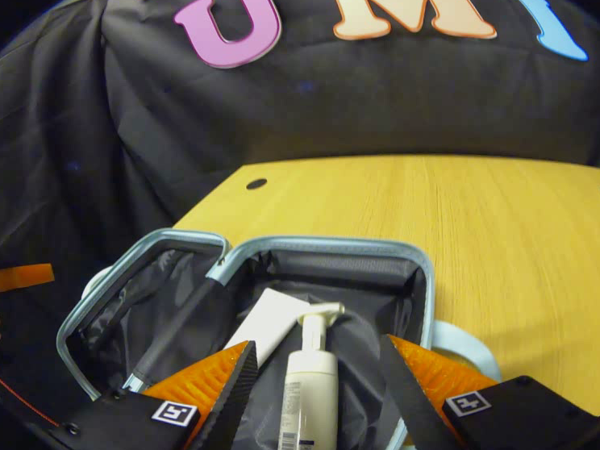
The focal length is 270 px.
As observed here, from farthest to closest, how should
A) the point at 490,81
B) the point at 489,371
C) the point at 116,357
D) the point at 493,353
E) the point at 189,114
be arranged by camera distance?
the point at 189,114 > the point at 490,81 > the point at 116,357 > the point at 493,353 > the point at 489,371

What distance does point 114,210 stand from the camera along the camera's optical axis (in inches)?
31.21

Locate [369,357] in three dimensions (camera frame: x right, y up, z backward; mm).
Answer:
(68, -149, -217)

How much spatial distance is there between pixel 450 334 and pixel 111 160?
3.308 ft

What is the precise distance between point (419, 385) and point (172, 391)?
0.10 metres

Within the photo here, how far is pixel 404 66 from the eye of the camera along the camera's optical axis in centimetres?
42.7

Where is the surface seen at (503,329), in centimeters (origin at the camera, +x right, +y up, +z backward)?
(22.4, -12.9, -19.5)

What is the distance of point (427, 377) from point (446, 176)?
505 millimetres

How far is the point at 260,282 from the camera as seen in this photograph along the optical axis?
0.32 m

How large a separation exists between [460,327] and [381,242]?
0.14 m

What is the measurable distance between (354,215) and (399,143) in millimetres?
276

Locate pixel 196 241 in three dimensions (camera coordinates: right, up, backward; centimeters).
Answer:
(-15.7, -2.7, -36.6)

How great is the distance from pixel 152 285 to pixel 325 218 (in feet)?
1.03

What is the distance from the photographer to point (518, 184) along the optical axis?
38.9cm

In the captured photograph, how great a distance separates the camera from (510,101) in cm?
36.7

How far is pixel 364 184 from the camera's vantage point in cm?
51.2

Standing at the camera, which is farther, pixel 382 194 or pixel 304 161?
pixel 304 161

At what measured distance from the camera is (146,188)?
0.77 meters

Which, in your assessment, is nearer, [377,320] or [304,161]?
[377,320]

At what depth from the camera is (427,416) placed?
5.5cm

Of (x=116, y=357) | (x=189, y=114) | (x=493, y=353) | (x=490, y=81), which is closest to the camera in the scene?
(x=493, y=353)

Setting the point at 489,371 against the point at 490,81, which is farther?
the point at 490,81

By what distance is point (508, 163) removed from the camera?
45.8cm
